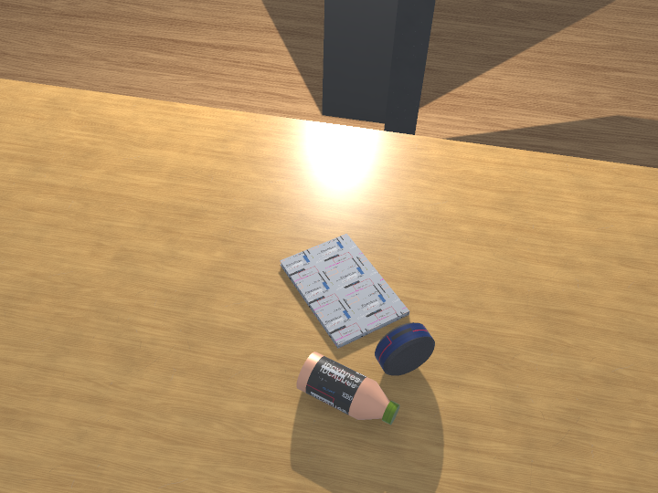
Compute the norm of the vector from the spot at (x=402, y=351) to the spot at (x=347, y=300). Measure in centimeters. about 16.4 cm
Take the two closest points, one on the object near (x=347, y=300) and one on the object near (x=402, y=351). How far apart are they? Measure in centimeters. about 5.2 cm
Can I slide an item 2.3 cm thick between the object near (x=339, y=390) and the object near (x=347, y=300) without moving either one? yep
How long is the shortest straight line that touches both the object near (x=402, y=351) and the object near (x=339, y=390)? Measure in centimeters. about 2.4 cm
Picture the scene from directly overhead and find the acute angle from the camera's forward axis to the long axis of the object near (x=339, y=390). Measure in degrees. about 62°
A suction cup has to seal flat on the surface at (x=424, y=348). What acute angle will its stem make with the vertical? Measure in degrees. about 90°
